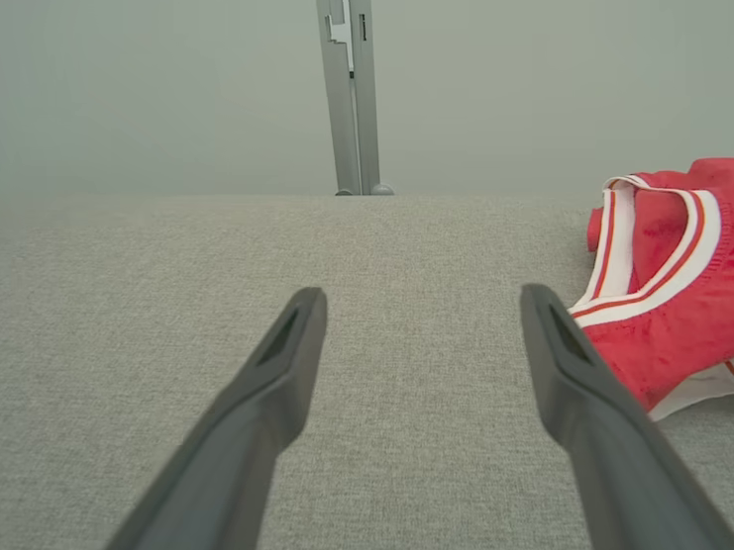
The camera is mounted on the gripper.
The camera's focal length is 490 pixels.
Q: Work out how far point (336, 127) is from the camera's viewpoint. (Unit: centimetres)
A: 68.4 centimetres
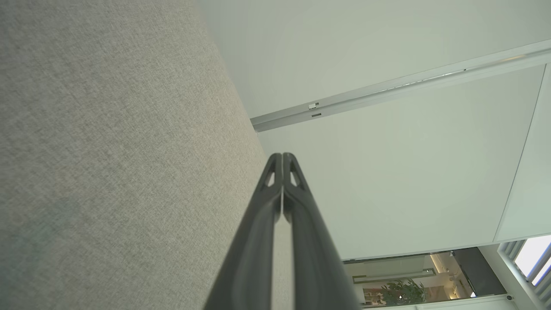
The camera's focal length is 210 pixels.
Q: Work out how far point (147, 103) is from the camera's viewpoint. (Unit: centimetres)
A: 17.6 centimetres
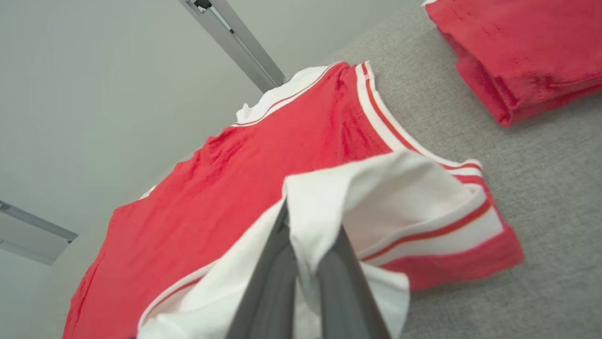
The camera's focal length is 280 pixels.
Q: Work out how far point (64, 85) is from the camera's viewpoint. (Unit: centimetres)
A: 58.1 centimetres
